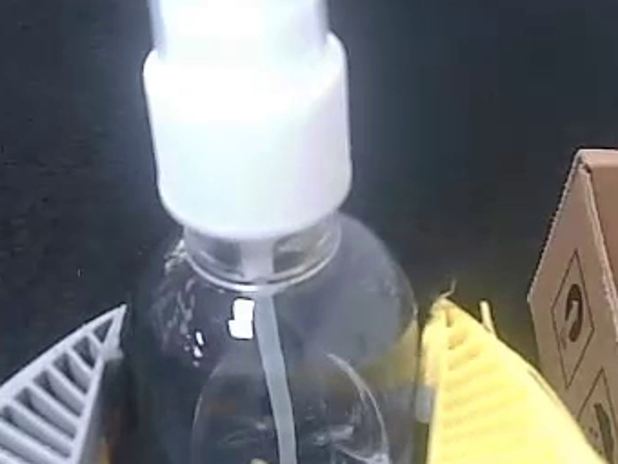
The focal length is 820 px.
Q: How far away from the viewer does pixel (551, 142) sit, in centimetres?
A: 29.8 cm.
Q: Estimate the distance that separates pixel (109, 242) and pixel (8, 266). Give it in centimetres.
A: 3.1 cm.
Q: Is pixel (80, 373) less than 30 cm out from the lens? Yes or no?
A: Yes.
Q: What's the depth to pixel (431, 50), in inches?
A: 13.0 in.
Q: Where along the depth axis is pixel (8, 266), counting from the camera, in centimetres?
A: 24.0 cm.
